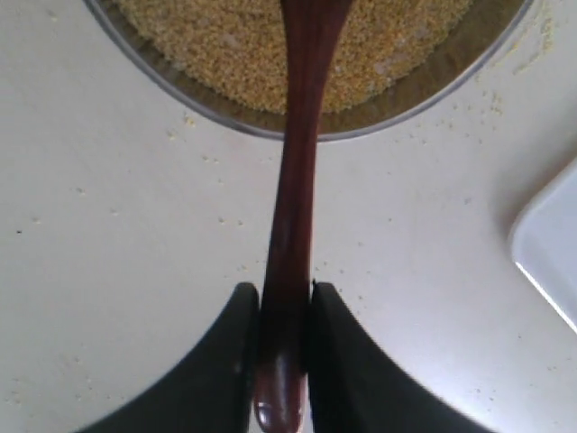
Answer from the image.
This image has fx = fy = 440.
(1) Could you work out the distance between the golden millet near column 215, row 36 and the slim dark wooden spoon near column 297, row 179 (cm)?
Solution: Approximately 5.3 centimeters.
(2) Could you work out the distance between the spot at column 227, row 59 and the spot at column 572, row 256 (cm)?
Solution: Approximately 28.5 centimeters.
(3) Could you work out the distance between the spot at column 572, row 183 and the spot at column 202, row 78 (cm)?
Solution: Approximately 23.4 centimeters.
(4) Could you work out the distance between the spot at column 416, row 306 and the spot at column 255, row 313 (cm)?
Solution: Approximately 21.3 centimeters.
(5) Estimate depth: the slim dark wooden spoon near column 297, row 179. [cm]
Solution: Approximately 11.2 centimeters.
